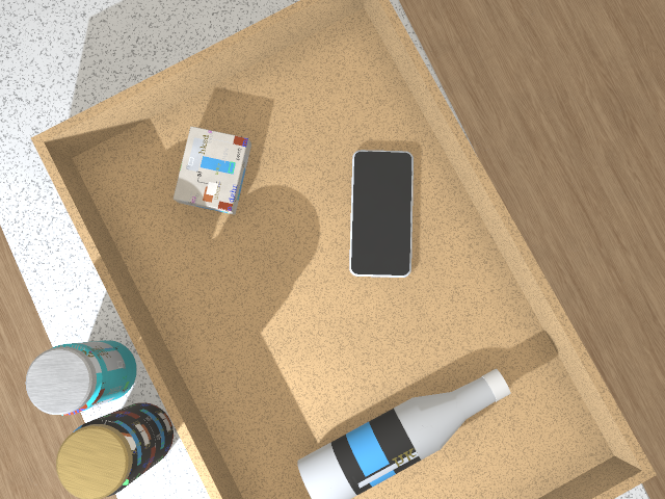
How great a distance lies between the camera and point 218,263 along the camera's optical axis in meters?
0.77

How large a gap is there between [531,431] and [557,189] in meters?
0.94

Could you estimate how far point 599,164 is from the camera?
1.57 metres

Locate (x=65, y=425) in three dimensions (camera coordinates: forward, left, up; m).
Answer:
(1.548, 0.597, -0.395)

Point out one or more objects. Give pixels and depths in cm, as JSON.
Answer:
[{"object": "bottle", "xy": [395, 440], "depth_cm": 69.0}, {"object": "jar", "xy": [80, 376], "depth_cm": 63.6}, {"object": "box", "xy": [212, 169], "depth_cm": 75.5}]

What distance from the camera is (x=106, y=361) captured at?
2.224 ft

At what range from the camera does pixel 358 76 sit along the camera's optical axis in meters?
0.79

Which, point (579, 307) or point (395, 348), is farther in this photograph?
point (579, 307)

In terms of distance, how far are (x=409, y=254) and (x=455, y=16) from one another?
1046 millimetres

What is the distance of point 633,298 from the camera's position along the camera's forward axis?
1542mm

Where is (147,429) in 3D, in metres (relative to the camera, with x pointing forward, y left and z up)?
(0.673, 0.181, -0.176)

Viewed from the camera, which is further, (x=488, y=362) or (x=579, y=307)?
(x=579, y=307)

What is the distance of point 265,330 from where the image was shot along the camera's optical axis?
2.507ft

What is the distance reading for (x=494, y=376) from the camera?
28.04 inches

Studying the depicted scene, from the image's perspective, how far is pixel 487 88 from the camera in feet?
5.25

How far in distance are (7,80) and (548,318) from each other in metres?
0.67

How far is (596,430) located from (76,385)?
0.54 meters
